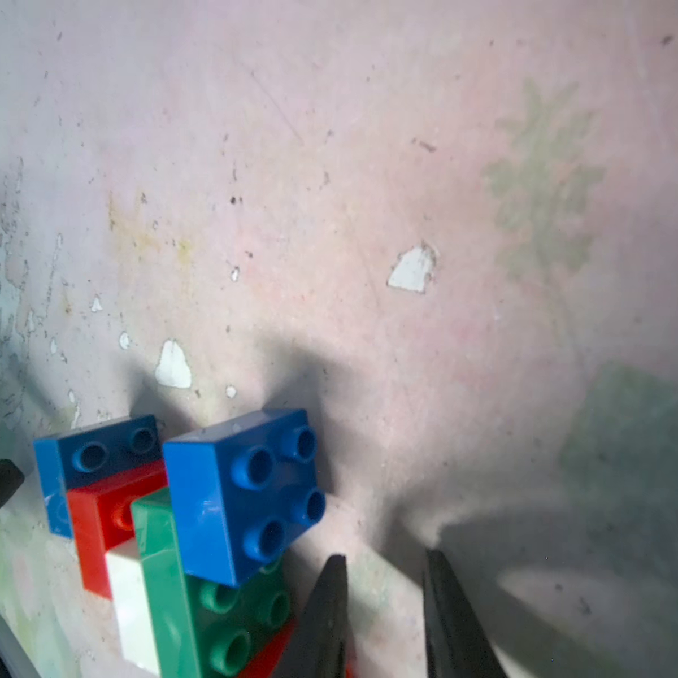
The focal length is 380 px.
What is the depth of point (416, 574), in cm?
10.1
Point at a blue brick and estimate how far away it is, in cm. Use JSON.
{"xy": [248, 500], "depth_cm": 8.8}
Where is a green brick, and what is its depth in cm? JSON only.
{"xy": [214, 625], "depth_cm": 10.0}
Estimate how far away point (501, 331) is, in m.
0.084
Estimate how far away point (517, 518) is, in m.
0.086
